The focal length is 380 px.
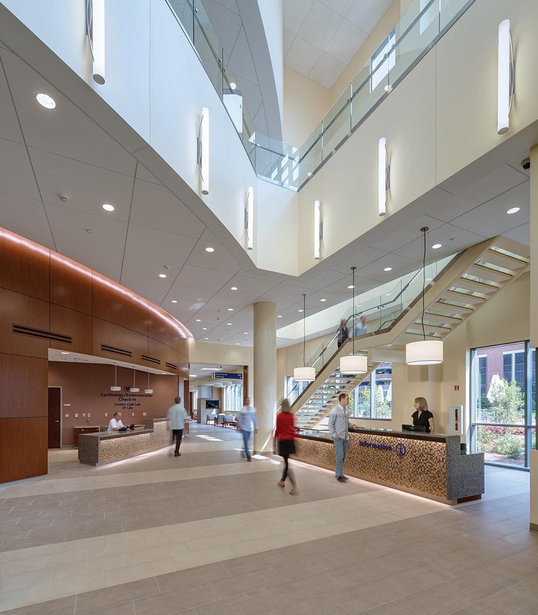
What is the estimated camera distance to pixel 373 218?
7352 millimetres

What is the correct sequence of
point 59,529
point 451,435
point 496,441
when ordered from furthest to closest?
point 496,441 → point 451,435 → point 59,529

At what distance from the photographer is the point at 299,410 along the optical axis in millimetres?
15125

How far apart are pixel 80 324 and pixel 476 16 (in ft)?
33.3

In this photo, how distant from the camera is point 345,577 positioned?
3725 millimetres

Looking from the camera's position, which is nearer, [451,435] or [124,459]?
[451,435]

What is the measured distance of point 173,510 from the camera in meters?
5.96

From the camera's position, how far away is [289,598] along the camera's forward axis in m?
3.34

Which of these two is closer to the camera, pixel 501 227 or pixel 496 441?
pixel 501 227

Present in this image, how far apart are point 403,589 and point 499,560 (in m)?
1.39

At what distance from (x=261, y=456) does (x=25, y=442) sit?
6184mm

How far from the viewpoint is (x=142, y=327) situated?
13766 millimetres

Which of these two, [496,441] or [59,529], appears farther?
[496,441]

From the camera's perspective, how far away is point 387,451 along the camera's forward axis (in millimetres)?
7570

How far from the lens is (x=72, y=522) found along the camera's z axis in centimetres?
541

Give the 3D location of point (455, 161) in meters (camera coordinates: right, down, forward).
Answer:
(2.73, -2.15, 5.55)

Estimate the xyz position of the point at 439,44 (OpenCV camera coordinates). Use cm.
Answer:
(270, -416, 599)

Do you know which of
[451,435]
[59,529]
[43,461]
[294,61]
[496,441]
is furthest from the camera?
[294,61]

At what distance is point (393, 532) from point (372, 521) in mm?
517

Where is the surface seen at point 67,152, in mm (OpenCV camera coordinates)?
(-2621, -2023, 4926)

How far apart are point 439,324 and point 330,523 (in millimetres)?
6998

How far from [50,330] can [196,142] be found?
5.65 metres

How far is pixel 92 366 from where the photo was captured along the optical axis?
1583cm
